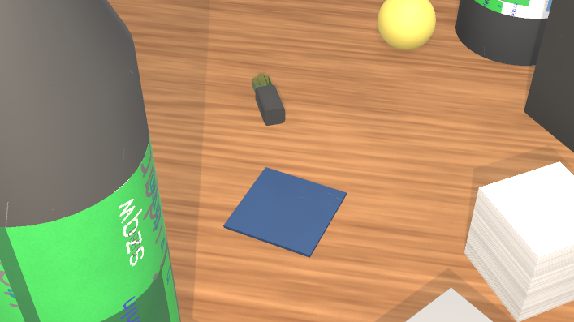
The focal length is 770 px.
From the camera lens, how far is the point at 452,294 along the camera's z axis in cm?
36.0

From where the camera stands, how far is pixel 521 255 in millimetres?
370

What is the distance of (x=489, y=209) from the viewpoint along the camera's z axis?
387 mm

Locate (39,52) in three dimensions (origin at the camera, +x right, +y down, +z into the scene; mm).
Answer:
(-68, -30, 213)

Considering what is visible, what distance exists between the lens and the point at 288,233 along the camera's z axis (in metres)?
0.435

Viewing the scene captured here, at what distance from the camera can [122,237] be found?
10.36 inches

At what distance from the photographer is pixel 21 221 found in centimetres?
23.8

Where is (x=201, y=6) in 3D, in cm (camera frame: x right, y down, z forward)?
(-6.8, -12.4, 61.9)

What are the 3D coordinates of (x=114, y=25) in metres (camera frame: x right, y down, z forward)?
(-0.053, -0.042, 0.238)

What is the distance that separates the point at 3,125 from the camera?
0.214 metres

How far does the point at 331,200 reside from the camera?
454 mm

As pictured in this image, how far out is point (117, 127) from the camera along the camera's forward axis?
23.9cm

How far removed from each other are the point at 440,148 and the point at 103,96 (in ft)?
0.997

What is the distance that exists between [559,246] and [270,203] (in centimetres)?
16.7
